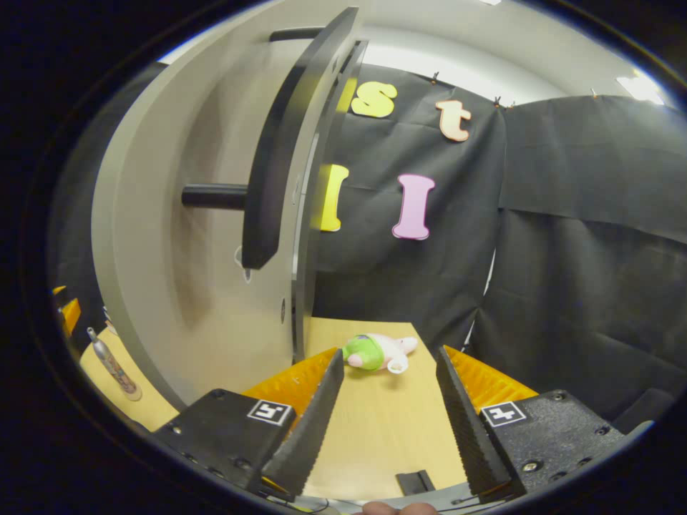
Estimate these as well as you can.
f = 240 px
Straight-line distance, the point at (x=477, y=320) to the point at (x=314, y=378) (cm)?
116.8 cm

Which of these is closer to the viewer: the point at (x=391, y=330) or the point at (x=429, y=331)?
the point at (x=391, y=330)

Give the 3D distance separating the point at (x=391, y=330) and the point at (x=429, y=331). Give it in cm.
33.2 cm

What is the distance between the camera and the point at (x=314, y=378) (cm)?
11.0 cm

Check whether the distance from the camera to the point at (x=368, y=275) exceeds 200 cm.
no

